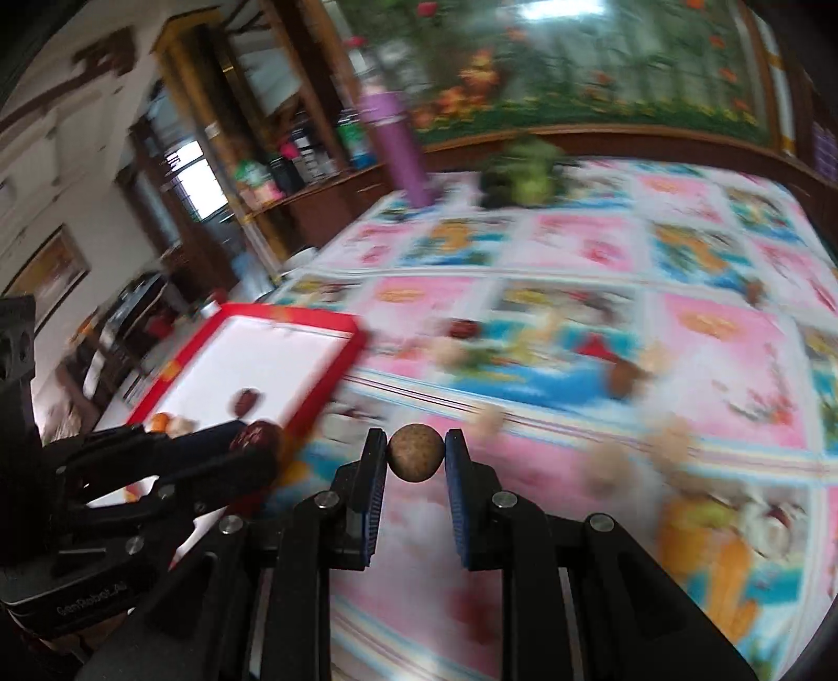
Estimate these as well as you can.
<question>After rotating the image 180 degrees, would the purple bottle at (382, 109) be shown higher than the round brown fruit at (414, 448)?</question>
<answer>No.</answer>
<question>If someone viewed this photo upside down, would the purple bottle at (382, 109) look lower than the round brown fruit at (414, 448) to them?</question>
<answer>Yes.</answer>
